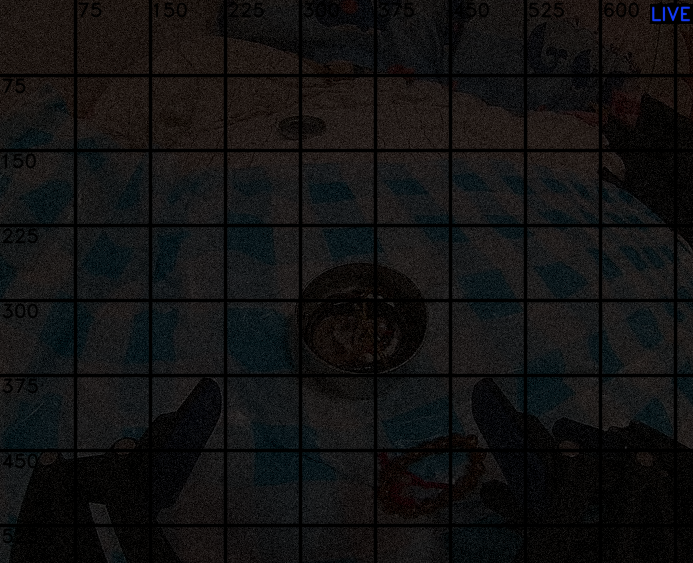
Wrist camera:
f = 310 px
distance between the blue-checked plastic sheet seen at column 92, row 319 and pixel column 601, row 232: 705 mm.
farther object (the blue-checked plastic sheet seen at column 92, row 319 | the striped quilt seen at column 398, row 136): The striped quilt.
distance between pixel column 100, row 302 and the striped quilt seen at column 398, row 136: 608 mm.
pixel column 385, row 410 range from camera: 218 mm.
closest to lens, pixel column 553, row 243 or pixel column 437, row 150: Pixel column 553, row 243.
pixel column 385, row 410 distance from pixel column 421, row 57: 1040 mm.
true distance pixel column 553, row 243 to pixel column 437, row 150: 324 mm.
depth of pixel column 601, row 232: 392 mm.
